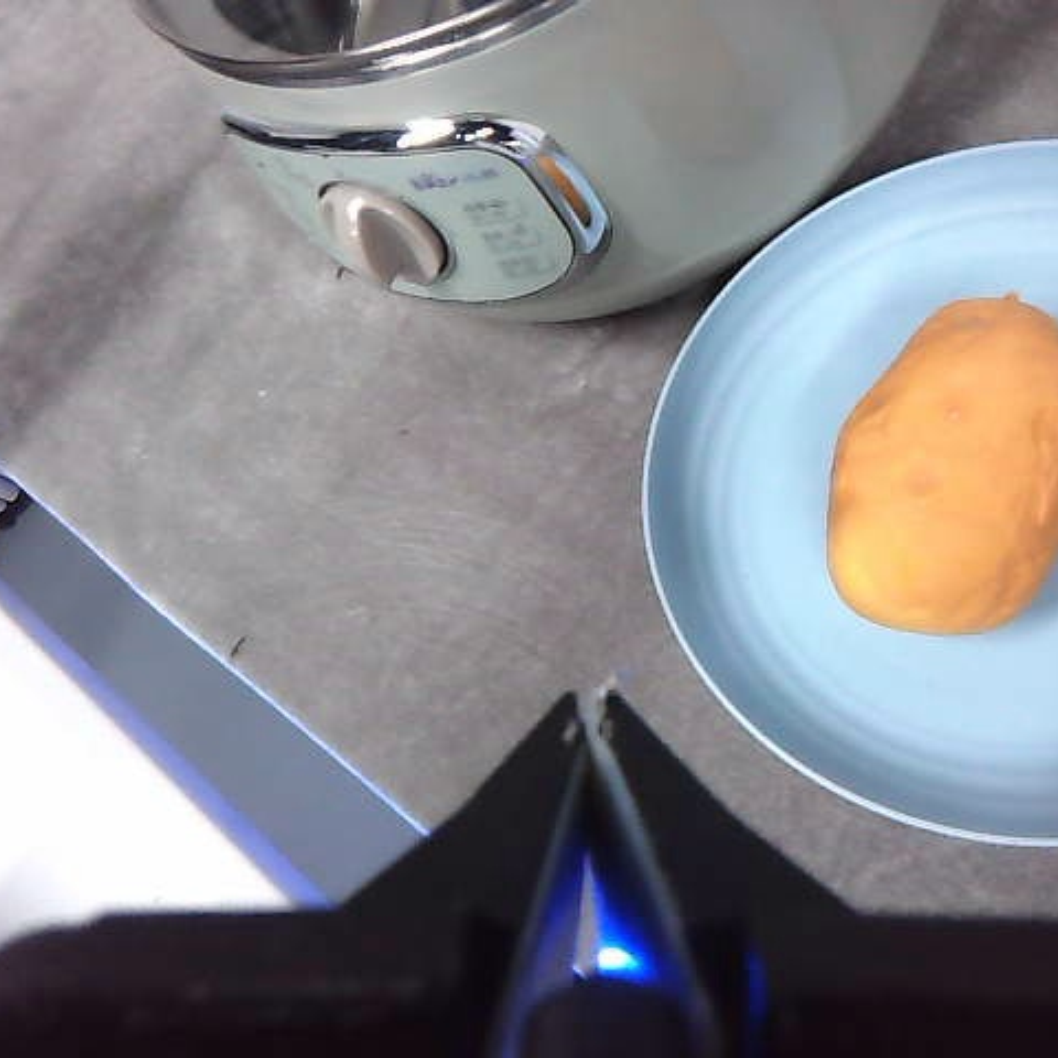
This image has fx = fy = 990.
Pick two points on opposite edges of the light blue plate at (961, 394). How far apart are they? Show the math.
Real span ≈ 19.7 cm
Edges: (961, 153), (961, 834)
Span in the image = 834 − 153 = 681 px
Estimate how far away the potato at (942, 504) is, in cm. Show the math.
Real span ≈ 8.7 cm
Edges: (873, 619), (1054, 321)
Span in the image = √((1054 − 873)² + (619 − 321)²) = 349 px
Depth = focal length × real span / span in the image = 990 × 8.7 / 349 = 24.7 cm
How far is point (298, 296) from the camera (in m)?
0.421
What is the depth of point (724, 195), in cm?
29.2
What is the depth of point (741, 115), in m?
0.272
